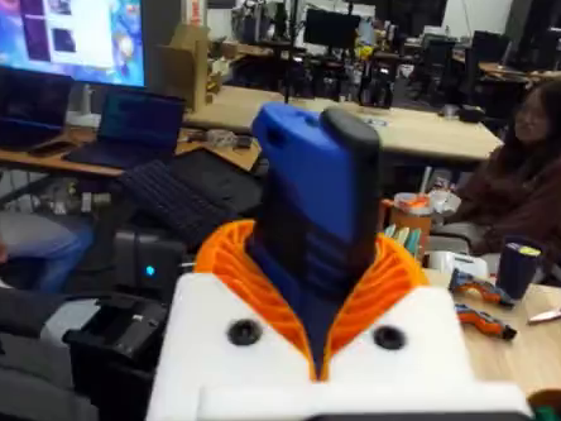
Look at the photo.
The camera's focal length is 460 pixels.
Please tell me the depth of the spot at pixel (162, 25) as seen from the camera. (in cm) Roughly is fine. 216cm.
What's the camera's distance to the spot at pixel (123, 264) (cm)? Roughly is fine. 159cm.
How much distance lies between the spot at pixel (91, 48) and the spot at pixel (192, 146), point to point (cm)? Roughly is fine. 65cm.
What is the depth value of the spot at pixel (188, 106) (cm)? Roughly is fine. 239cm.
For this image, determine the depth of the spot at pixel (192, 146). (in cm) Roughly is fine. 198cm.
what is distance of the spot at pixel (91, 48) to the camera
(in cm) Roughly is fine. 210cm.
